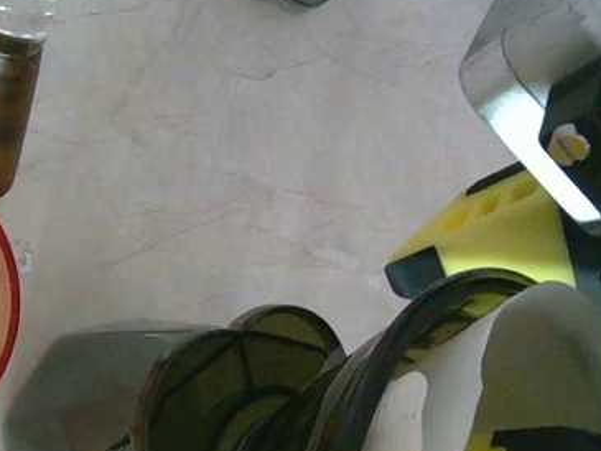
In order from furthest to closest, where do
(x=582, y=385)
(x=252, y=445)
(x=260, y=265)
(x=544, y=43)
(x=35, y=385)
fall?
(x=260, y=265)
(x=35, y=385)
(x=252, y=445)
(x=582, y=385)
(x=544, y=43)

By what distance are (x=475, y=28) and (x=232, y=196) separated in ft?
0.857

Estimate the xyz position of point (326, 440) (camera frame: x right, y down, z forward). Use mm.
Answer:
(4, 35, 104)

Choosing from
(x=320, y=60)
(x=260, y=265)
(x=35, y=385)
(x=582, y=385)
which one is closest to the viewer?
(x=582, y=385)

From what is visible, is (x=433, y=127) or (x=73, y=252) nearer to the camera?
(x=73, y=252)

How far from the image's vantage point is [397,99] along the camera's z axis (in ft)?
1.332

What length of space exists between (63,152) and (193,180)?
62 mm

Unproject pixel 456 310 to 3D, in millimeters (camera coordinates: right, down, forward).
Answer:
(30, 16, 126)

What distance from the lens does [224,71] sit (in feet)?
1.034

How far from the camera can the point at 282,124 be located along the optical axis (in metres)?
0.337

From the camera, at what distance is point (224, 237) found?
302mm

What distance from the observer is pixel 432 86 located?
433mm

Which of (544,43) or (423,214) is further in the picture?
(423,214)

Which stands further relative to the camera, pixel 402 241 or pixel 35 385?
pixel 402 241

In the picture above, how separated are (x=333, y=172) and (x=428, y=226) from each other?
151mm

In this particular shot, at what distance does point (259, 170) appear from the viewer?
322mm

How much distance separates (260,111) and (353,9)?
10.4 cm

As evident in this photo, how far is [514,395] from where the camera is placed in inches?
4.93

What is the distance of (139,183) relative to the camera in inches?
10.81

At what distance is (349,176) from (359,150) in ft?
0.061

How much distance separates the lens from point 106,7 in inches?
10.84

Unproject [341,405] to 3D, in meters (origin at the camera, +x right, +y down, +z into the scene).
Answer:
(0.007, 0.030, 0.106)

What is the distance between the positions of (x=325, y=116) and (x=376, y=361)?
0.871 ft
